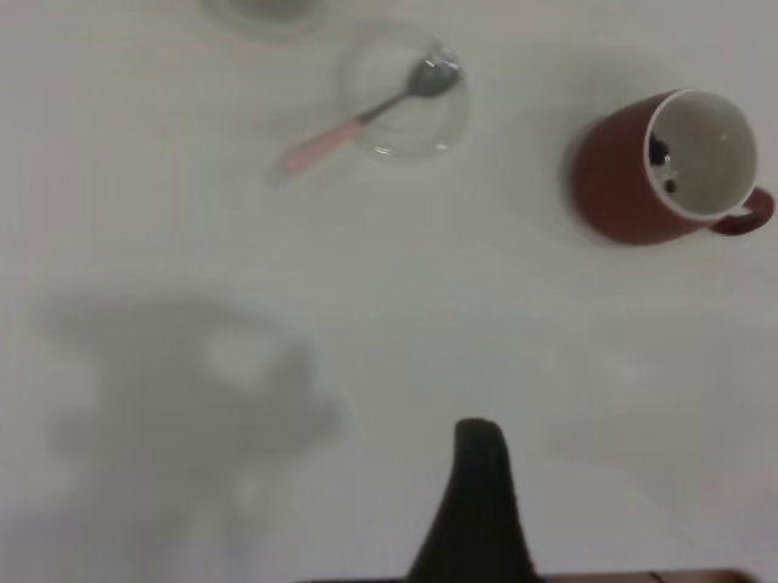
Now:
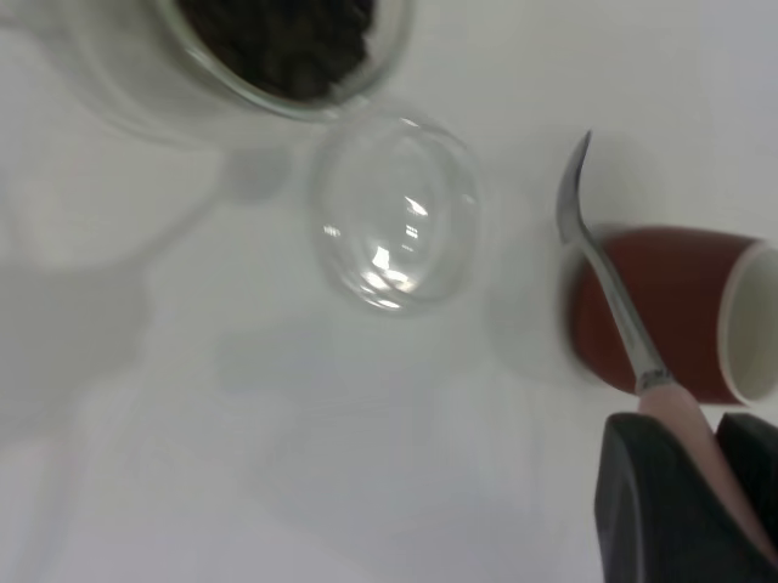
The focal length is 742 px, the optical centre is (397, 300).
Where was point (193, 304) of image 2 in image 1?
[253, 130]
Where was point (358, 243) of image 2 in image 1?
[370, 105]
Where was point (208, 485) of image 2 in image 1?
[258, 244]
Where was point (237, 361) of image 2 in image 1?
[280, 169]
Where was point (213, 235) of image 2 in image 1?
[267, 89]
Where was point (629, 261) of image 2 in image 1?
[603, 125]
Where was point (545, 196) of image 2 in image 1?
[540, 85]
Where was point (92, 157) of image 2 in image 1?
[197, 39]
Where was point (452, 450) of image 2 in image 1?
[452, 265]
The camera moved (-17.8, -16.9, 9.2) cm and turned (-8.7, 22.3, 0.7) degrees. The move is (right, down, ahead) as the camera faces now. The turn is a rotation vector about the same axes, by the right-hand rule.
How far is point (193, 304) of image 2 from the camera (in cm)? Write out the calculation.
Match in image 1: (253, 130)
Lens distortion: small
Without the rotation = (253, 130) rotated by (8.7, -22.3, -0.7) degrees = (-113, -35)
Parallax in y = -35 - 304 = -339 px
Pixels from centre = -35 - 300 = -335 px
Depth = (focal length * move down - pixels from centre * move ahead) / parallax = (742 * (-16.9) - (-335) * 9.2) / (-339) = (-12539.8 - (-3082)) / (-339) = -9457.8 / (-339) = 27.9 cm
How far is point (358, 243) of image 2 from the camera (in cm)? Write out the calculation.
Match in image 1: (370, 105)
Lens distortion: small
Without the rotation = (370, 105) rotated by (8.7, -22.3, -0.7) degrees = (45, -48)
Parallax in x = 45 - 358 = -313 px
Pixels from centre = 45 - 397 = -352 px
Depth = (focal length * move right - pixels from centre * move ahead) / parallax = (742 * (-17.8) - (-352) * 9.2) / (-313) = (-13207.6 - (-3238.4)) / (-313) = -9969.2 / (-313) = 31.9 cm
